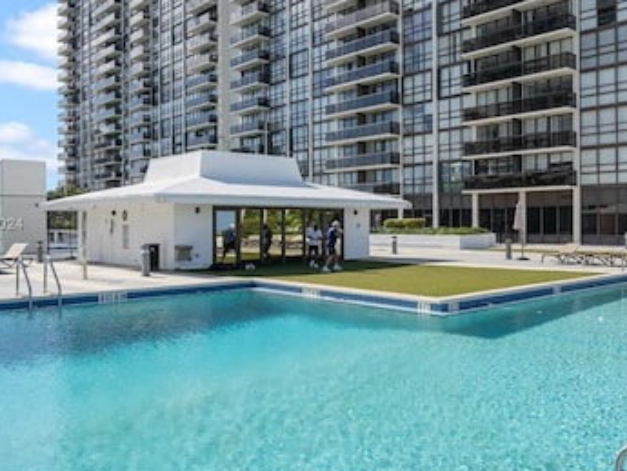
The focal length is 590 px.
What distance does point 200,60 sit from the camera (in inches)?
2573

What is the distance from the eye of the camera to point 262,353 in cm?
951

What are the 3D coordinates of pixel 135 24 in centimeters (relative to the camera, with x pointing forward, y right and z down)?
(7516, -2175, -2608)

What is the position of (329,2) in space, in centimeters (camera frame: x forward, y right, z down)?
(4978, 146, -1969)

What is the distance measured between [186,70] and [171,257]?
2030 inches

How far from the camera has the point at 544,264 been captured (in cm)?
2141

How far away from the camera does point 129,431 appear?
247 inches

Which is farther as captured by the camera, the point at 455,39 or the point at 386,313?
the point at 455,39

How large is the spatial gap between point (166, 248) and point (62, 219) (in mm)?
39014

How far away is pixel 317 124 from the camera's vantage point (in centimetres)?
5141

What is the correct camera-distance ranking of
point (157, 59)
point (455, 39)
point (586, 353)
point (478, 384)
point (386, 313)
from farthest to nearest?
point (157, 59), point (455, 39), point (386, 313), point (586, 353), point (478, 384)

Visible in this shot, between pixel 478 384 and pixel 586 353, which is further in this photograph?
pixel 586 353

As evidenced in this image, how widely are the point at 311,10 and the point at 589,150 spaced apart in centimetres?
2876

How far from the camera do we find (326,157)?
166 ft

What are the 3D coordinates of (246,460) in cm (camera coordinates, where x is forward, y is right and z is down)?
(540, -58, 201)

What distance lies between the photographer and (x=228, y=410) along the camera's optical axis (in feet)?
22.2

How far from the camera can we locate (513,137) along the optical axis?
3687cm

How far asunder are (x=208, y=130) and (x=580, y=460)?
206 feet

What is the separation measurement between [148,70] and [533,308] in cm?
6955

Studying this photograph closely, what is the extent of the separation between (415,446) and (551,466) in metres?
1.23

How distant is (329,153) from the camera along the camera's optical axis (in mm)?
50496

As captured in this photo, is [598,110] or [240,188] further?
[598,110]

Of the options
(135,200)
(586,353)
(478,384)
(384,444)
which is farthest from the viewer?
(135,200)
